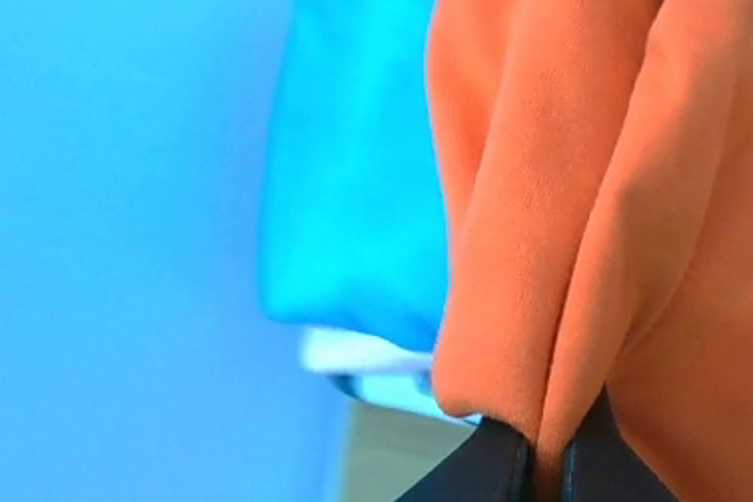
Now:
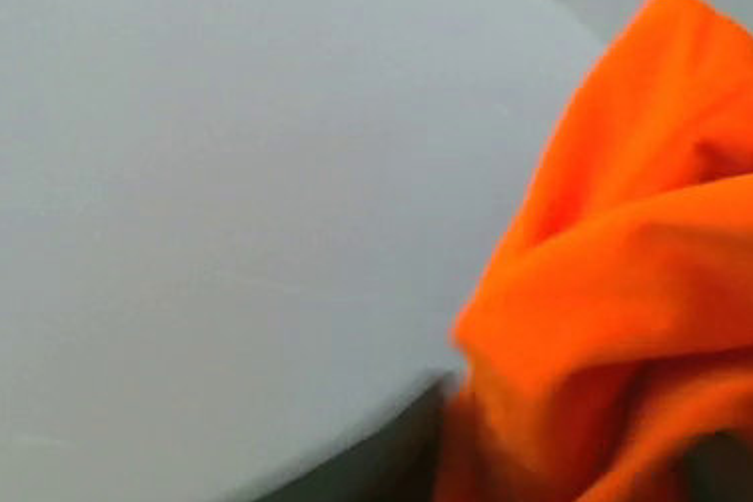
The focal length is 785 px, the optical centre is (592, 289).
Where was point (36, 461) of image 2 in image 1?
out of view
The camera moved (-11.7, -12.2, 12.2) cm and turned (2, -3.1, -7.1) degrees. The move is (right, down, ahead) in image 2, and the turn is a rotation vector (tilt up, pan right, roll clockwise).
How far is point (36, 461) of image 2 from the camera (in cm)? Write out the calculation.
Match in image 1: out of view, so can't triangulate
Estimated depth: about 21.9 cm
